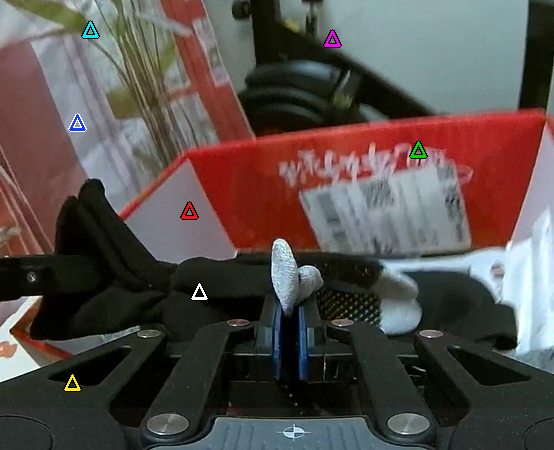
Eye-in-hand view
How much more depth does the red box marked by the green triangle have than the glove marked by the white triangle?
Something like 0.092 metres.
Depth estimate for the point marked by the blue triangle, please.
Close to 0.560 metres.
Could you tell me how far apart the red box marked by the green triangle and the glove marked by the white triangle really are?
About 0.188 metres apart.
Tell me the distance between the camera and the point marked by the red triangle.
The camera is 0.367 metres from the point marked by the red triangle.
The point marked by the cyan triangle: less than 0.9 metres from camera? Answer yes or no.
Yes
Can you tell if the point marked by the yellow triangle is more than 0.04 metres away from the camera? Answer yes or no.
Yes
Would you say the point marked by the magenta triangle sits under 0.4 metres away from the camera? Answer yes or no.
No
